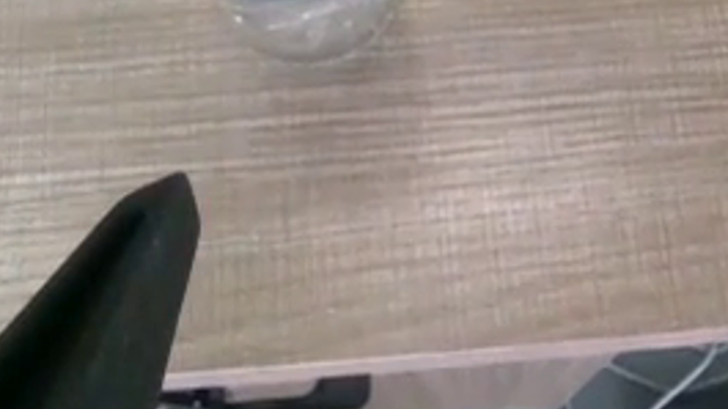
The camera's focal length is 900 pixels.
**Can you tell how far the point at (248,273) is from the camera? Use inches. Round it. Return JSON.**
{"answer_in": 11}

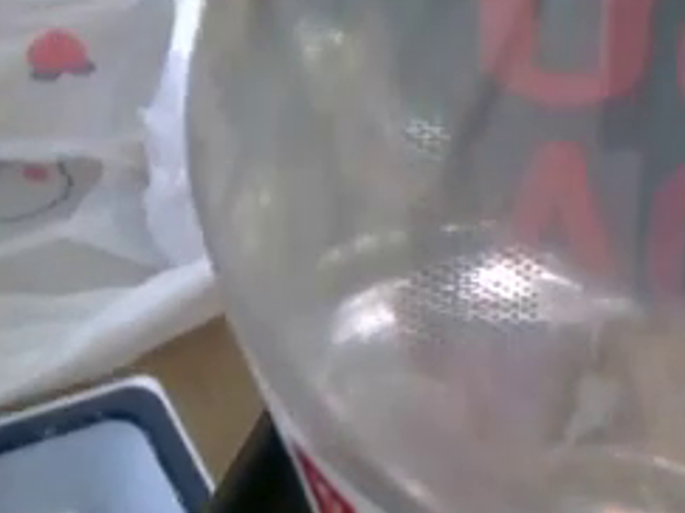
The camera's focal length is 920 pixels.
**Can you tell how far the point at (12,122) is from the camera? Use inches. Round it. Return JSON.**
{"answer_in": 20}

